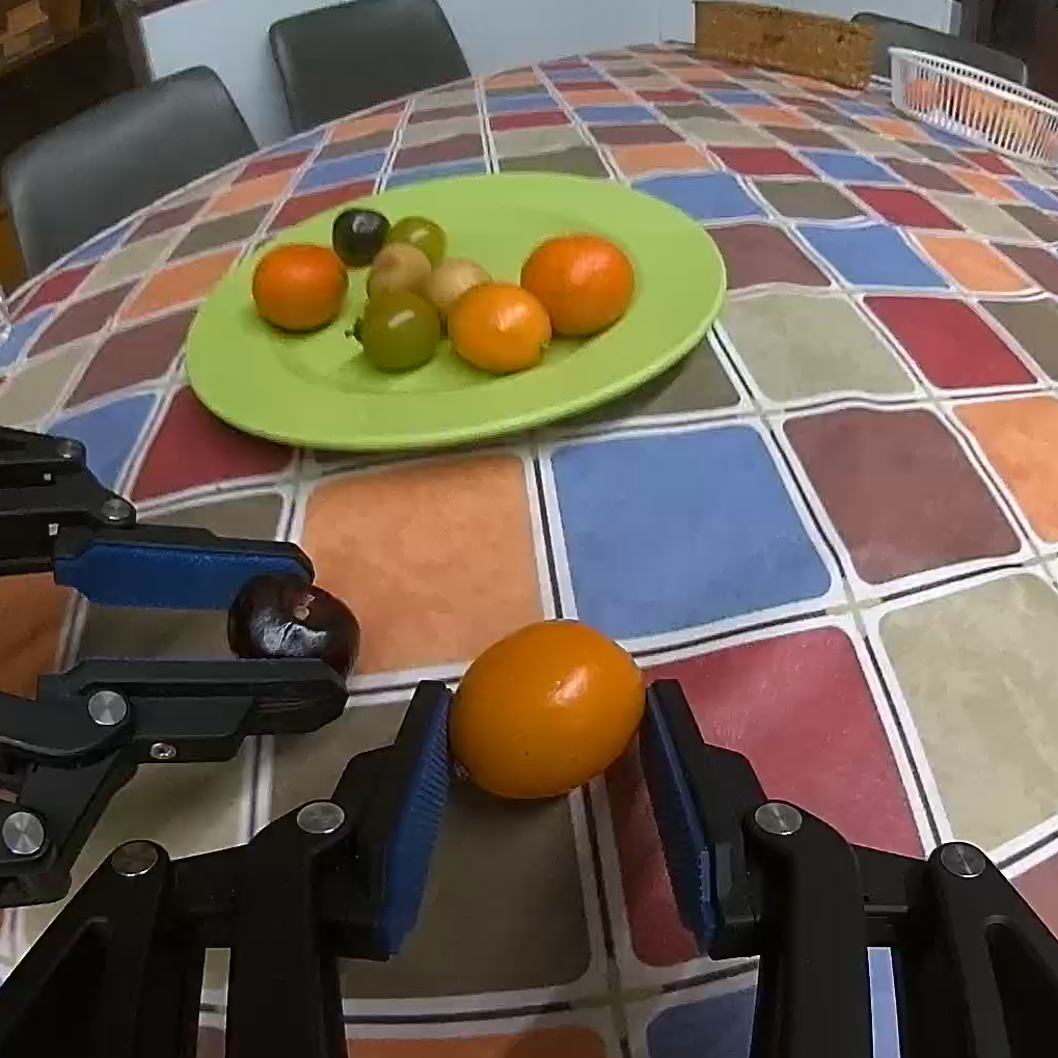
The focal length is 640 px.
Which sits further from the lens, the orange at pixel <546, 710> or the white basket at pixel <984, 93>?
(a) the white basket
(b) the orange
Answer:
a
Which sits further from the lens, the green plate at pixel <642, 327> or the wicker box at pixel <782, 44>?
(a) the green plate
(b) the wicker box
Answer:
b
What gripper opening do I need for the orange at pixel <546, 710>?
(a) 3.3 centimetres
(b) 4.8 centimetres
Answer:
a
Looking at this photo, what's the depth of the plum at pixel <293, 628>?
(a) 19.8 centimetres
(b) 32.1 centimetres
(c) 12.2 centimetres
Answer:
c
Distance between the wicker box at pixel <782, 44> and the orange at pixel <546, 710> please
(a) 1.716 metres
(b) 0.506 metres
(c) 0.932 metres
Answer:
c
